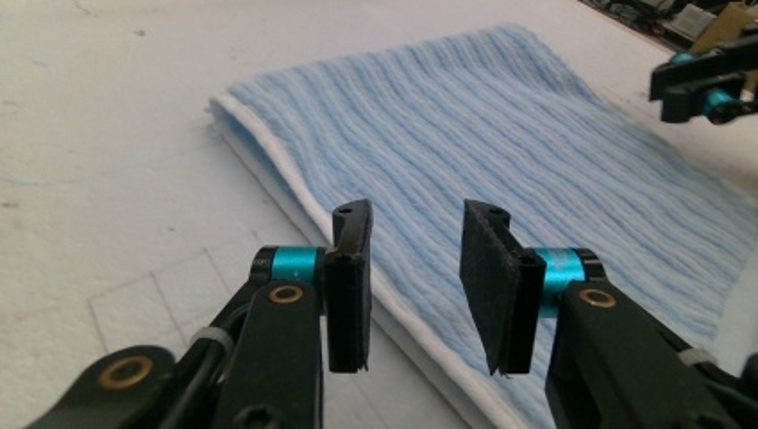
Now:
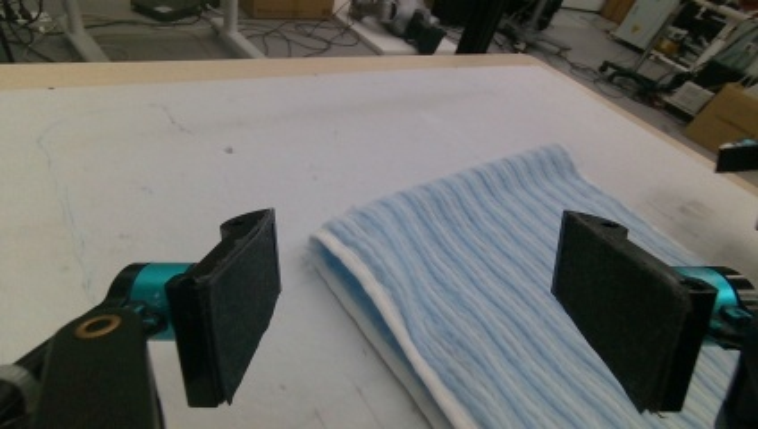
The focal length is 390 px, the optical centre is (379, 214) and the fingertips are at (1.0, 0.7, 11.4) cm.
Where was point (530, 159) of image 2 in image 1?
[476, 38]
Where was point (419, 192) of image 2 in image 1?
[339, 61]
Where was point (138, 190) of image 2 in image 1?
[30, 64]
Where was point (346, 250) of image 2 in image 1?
[242, 108]
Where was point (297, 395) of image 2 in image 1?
[186, 236]
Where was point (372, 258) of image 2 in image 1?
[269, 112]
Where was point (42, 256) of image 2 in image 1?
out of view
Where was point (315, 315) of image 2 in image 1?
[215, 171]
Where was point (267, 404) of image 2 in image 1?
[152, 243]
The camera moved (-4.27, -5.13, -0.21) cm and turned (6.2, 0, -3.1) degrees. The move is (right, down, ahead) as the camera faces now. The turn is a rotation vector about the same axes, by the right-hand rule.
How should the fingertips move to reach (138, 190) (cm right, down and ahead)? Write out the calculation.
Same point in image 1: (30, 64)
Lens distortion: small
Corrected for the turn = (30, 64) rotated by (-6.2, 0, 3.1) degrees = (50, 93)
Disparity in y = 93 − 190 = -97 px
Pixels from centre = 93 − 214 = -121 px
Depth = (focal length × move down − pixels from centre × move ahead) / disparity = (390 × (-5.13) − (-121) × (-0.21)) / (-97) = (-2000.7 − 25.41) / (-97) = -2026.11 / (-97) = 20.9 cm
Right of the camera = (x − centre x) × depth / focal length = (138 − 379) × 20.9 / 390 = -12.9 cm
Down from the camera = (y − centre y) × depth / focal length = (190 − 214) × 20.9 / 390 = -1.3 cm
Offset = (right, down, depth) − fingertips = (-12.9, -1.3, 20.9) − (1.0, 0.7, 11.4) = (-13.9, -2.0, 9.5) cm
Would the fingertips close on that exact spot? no
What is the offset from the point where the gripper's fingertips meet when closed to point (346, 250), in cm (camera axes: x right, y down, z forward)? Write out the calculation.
Same point in image 1: (242, 108)
Lens distortion: small
Corrected for the turn = (242, 108) rotated by (-6.2, 0, 3.1) degrees = (250, 145)
Disparity in y = 145 − 250 = -105 px
Pixels from centre = 145 − 214 = -69 px
Depth = (focal length × move down − pixels from centre × move ahead) / disparity = (390 × (-5.13) − (-69) × (-0.21)) / (-105) = (-2000.7 − 14.49) / (-105) = -2015.19 / (-105) = 19.2 cm
Right of the camera = (x − centre x) × depth / focal length = (346 − 379) × 19.2 / 390 = -1.6 cm
Down from the camera = (y − centre y) × depth / focal length = (250 − 214) × 19.2 / 390 = 1.8 cm
Offset = (right, down, depth) − fingertips = (-1.6, 1.8, 19.2) − (1.0, 0.7, 11.4) = (-2.6, 1.1, 7.8) cm
Would the fingertips close on that exact spot? no
